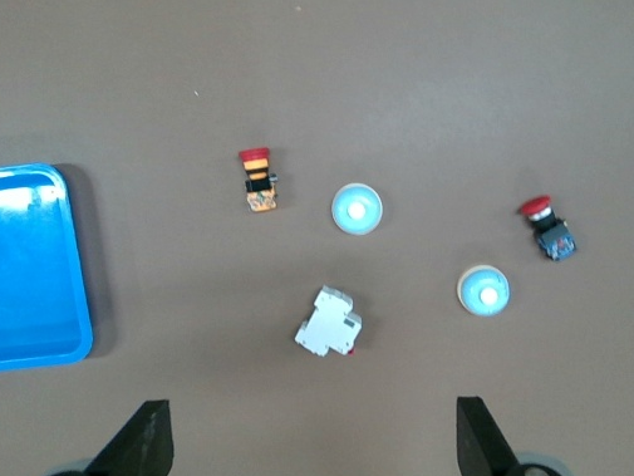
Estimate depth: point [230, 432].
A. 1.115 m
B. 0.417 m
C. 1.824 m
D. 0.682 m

D

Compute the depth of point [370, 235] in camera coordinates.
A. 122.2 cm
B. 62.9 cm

B

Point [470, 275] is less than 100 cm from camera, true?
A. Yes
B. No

A

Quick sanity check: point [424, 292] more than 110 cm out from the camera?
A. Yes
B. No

B

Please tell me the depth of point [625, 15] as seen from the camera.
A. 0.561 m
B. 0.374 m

A

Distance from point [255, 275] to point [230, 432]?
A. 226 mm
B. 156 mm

A

